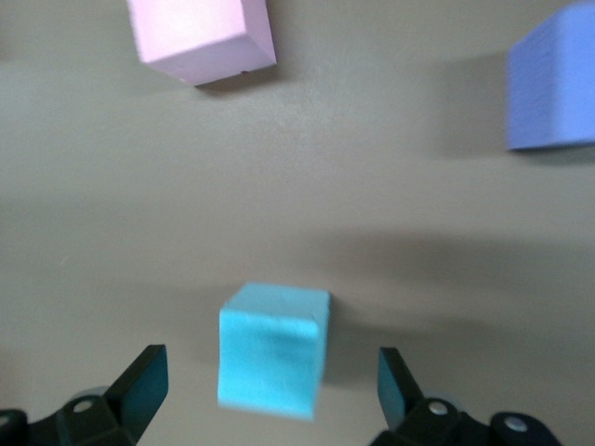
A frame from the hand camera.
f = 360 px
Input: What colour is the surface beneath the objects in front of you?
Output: The surface is grey.
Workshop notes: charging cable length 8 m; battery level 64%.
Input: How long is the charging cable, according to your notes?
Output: The charging cable is 8 m long.
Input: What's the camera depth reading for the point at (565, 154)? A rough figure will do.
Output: 9 inches
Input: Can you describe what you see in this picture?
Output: Three coloured blocks sit on a plain grey surface, with the two dark fingers of my gripper reaching in from the bottom edge.
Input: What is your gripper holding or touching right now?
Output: Nothing, it's open.
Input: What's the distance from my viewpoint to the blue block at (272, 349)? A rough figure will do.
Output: 8 inches
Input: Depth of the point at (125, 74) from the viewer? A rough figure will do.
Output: 11 inches
